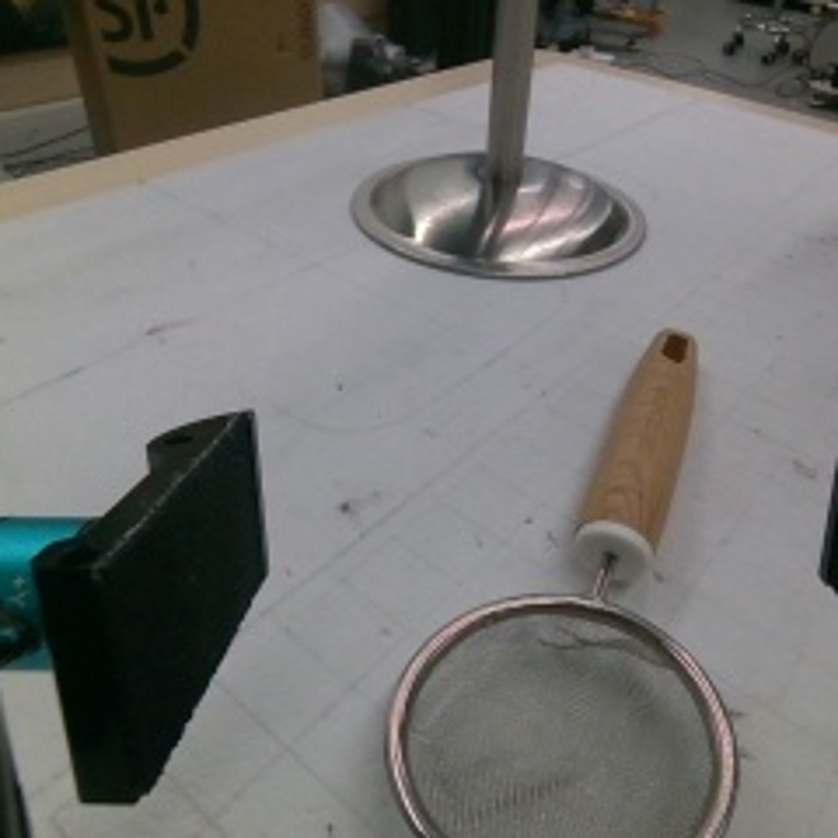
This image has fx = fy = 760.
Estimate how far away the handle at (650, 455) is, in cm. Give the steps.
Actual size ≈ 2.1 cm
Endpoints: (609, 442), (679, 464)
Size in pixels = sqrt((679 - 609)^2 + (464 - 442)^2) = 73 px
Depth = focal length * actual size / size in pixels = 760 * 2.1 / 73 = 21.9 cm
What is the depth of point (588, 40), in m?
3.301
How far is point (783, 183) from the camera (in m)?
0.455
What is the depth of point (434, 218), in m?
0.363
